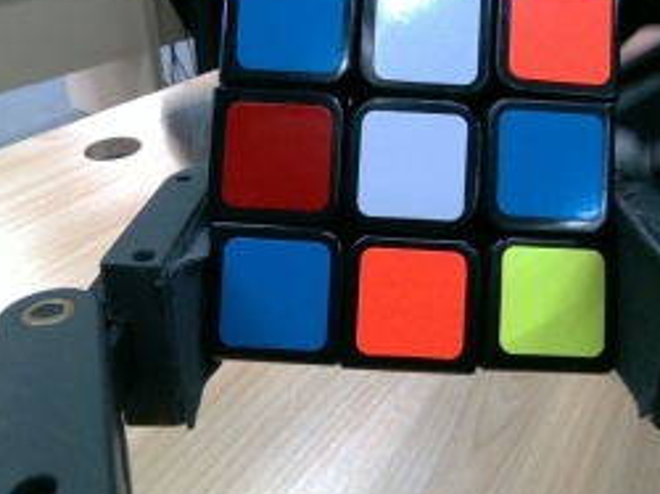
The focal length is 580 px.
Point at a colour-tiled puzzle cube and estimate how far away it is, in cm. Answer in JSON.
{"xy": [413, 130], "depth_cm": 8.4}
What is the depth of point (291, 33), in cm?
8.4
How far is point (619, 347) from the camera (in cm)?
8.4
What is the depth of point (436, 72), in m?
0.08
